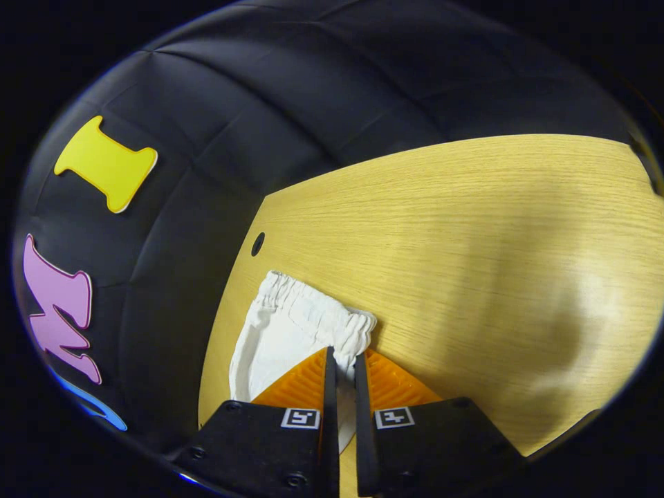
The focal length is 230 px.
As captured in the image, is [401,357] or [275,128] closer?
[401,357]

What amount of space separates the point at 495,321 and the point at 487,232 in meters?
0.06

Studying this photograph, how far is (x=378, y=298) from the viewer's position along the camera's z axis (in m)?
0.15

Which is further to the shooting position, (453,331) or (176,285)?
(176,285)

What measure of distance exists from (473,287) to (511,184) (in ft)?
0.27

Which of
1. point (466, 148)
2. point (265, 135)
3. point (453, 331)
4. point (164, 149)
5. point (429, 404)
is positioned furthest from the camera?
point (265, 135)

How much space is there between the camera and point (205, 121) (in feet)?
1.35

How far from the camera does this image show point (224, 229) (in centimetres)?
50.3

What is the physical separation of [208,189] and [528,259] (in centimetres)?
57.3

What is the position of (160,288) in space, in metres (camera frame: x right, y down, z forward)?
(-0.398, 0.101, 0.394)

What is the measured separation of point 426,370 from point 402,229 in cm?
11.3

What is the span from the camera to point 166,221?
0.39m

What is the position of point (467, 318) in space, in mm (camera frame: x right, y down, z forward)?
(73, 42, 97)

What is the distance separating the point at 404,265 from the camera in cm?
14.5

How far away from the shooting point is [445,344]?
10.0 centimetres

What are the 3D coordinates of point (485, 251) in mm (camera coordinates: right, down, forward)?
(87, 1, 105)

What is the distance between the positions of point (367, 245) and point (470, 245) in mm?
87

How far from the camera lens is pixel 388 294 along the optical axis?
0.473 feet

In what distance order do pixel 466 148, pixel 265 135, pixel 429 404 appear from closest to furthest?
pixel 429 404, pixel 466 148, pixel 265 135

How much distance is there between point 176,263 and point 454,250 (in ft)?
1.74

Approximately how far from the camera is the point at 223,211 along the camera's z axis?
0.50m

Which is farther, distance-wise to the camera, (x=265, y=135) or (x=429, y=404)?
(x=265, y=135)

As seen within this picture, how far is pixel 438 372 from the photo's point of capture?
0.308ft
